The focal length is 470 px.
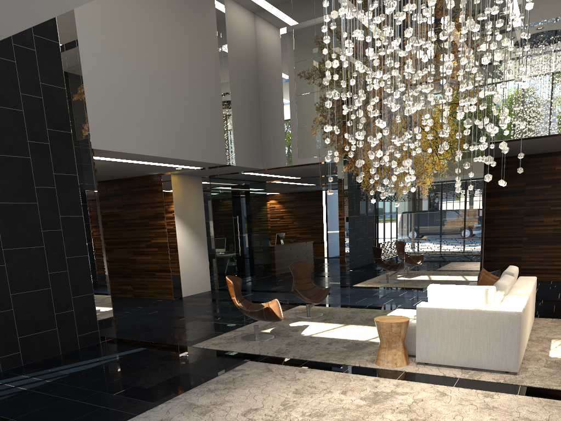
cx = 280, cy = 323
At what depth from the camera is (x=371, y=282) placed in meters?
9.86

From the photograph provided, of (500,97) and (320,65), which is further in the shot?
(320,65)

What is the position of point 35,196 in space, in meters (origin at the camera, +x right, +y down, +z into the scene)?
(-3.17, -1.65, 6.11)

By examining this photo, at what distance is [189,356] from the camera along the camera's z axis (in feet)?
20.0

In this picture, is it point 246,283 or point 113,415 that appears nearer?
point 113,415

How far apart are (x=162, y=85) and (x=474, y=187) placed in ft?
18.7

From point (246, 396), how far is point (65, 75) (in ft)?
16.7

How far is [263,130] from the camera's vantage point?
1040 centimetres

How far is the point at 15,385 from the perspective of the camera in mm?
5319

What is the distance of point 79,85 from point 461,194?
6503mm

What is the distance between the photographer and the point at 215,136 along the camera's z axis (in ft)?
29.9

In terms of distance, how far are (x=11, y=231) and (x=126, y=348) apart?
81.0 inches

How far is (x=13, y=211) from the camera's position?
5.88 meters

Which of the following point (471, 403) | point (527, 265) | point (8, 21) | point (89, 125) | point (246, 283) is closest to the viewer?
point (8, 21)

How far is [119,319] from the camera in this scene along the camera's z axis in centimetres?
887

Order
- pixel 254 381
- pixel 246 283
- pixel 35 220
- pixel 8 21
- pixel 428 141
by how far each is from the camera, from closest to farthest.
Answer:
pixel 8 21, pixel 254 381, pixel 35 220, pixel 428 141, pixel 246 283

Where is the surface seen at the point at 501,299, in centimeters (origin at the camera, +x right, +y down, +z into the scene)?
(252, -29, 540)

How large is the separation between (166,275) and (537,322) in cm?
763

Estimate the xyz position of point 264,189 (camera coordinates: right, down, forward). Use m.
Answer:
(-0.48, -3.96, 13.92)

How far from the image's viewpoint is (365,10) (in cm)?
794

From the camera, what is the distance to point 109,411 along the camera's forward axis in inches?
173

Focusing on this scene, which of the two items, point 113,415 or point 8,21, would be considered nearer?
point 8,21

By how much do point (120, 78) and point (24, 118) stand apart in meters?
1.84
